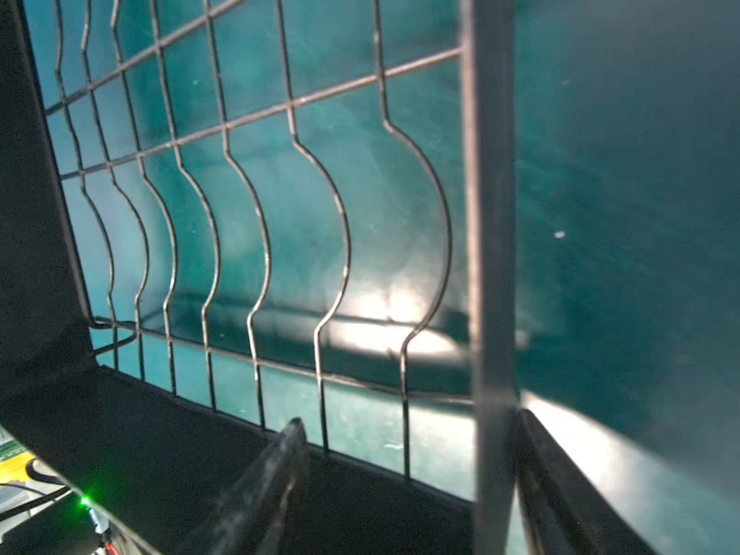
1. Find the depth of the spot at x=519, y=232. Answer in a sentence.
It's roughly 92 millimeters from the lens.
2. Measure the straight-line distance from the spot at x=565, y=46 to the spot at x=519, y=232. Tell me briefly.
Approximately 49 millimeters.
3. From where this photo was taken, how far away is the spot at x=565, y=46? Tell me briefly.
Roughly 75 millimeters from the viewpoint.
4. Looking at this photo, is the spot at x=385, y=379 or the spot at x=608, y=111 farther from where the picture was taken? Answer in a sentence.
The more distant is the spot at x=385, y=379.
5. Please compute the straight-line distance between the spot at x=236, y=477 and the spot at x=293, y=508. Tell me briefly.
Straight line: 50 millimeters.
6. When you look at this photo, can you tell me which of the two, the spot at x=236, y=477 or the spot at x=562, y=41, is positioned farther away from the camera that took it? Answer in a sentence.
The spot at x=236, y=477 is further away.
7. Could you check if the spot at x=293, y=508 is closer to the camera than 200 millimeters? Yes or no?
yes
